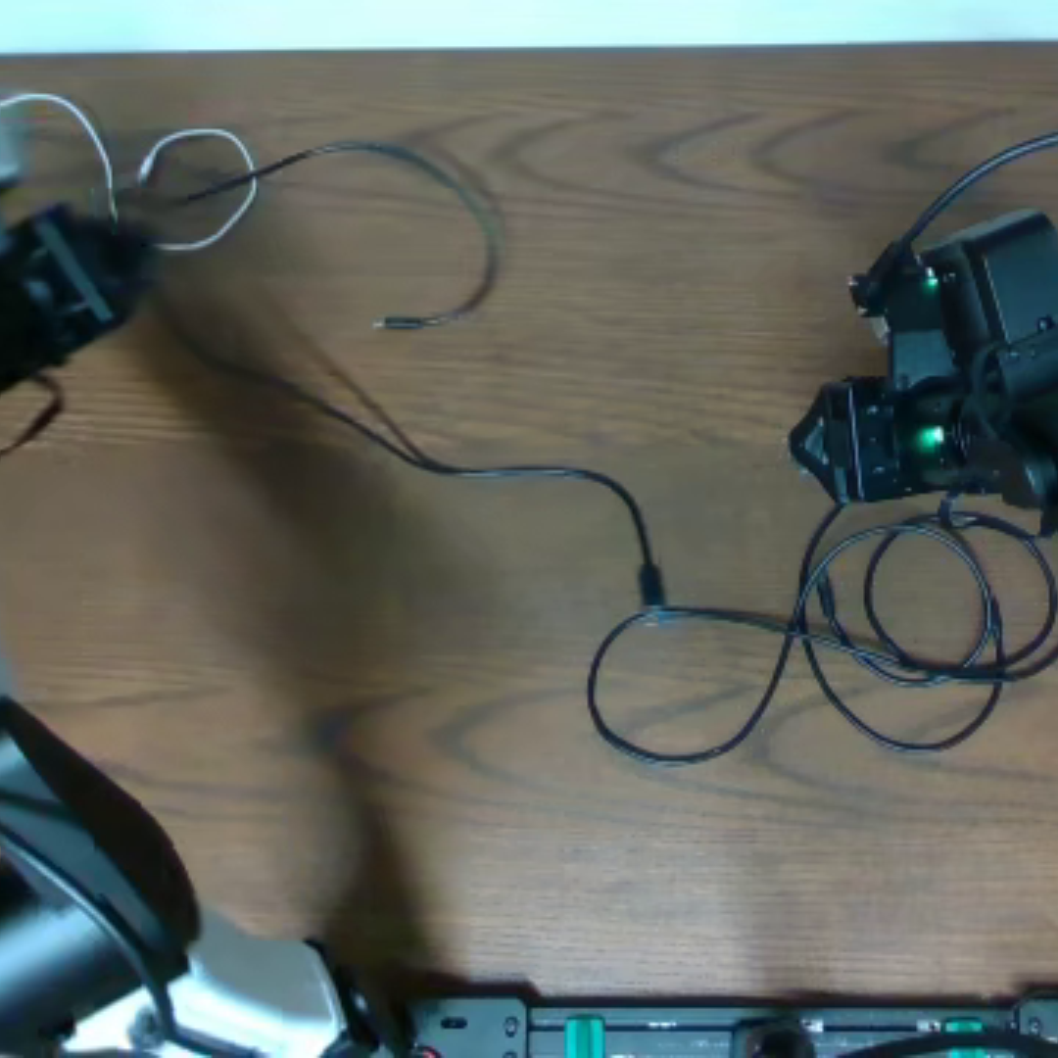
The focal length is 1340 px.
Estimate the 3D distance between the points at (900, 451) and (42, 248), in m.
0.449
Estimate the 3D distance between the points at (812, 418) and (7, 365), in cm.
42.4
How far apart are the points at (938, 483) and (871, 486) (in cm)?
3.5
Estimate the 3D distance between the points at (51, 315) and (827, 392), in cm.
40.5
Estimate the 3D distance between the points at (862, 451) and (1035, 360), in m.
0.124
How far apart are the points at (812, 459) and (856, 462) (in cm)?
7.3
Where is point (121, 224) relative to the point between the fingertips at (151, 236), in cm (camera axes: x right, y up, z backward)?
-0.7, 0.1, 2.6
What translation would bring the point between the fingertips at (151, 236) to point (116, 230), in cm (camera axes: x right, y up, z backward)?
-0.8, -0.3, 3.1
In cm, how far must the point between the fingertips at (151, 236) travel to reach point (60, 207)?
9.6
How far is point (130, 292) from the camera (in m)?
0.733
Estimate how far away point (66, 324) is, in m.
0.694
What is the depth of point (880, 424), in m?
0.710
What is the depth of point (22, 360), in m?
0.675
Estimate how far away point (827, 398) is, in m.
0.729
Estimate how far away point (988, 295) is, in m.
0.608
